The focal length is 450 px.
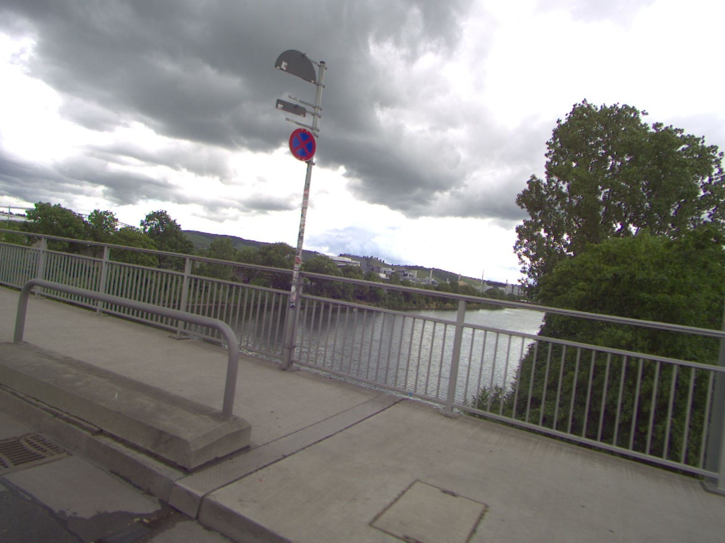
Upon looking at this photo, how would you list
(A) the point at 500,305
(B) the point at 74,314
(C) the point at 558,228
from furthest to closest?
(C) the point at 558,228 → (B) the point at 74,314 → (A) the point at 500,305

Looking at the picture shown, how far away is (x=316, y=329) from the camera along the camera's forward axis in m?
5.86

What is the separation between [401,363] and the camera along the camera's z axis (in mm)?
5301

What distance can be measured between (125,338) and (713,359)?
45.3 ft

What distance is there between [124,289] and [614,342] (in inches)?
467

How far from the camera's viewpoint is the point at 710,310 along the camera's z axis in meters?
12.1

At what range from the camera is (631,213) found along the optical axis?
123 feet

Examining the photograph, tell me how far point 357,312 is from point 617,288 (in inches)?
427

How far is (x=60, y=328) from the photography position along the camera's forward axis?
6903mm

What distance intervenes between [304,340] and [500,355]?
8.28 ft

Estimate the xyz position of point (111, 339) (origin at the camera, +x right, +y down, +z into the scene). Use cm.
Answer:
(-378, 99, 658)

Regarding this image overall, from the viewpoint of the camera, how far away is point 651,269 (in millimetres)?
13077

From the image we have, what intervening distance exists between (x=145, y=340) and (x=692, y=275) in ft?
41.9

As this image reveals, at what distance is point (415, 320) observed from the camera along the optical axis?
524 centimetres

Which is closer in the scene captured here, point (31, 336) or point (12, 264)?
point (31, 336)

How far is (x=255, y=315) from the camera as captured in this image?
659cm

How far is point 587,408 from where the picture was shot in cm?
1296

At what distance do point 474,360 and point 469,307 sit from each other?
56cm

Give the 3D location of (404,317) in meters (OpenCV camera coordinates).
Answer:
(0.50, 0.53, 5.32)

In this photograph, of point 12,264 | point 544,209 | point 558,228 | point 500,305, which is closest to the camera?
point 500,305

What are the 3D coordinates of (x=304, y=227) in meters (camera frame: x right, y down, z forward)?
(-0.78, -0.57, 5.97)

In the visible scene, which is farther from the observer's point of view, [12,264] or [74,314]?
[12,264]

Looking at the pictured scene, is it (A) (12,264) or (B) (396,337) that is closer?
(B) (396,337)
